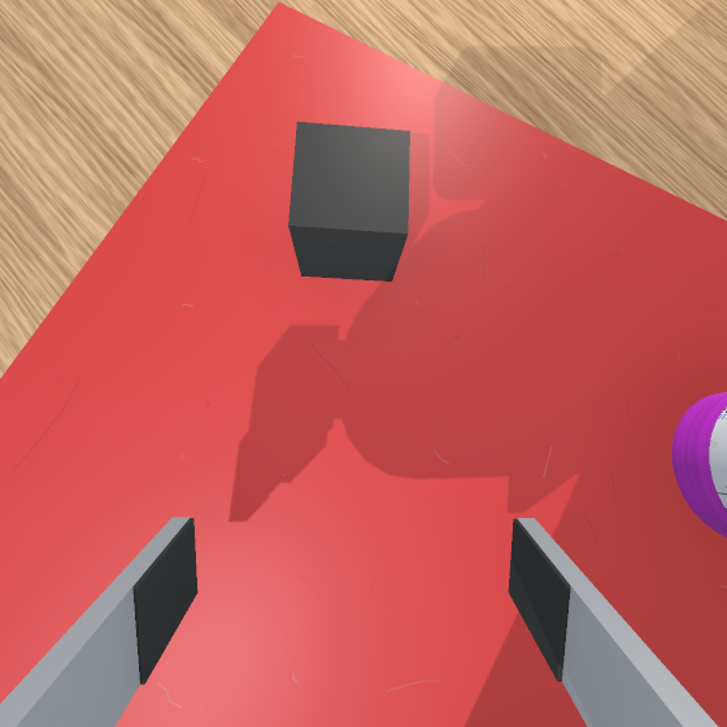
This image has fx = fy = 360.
For the spot at pixel 705,307 versus the spot at pixel 305,131, closer to the camera is the spot at pixel 305,131.
Of the spot at pixel 438,313 and the block seen at 349,200, the one nearer the lens is the block seen at 349,200.
The distance from the spot at pixel 166,725 to the block seen at 349,200 is 17.9 centimeters.
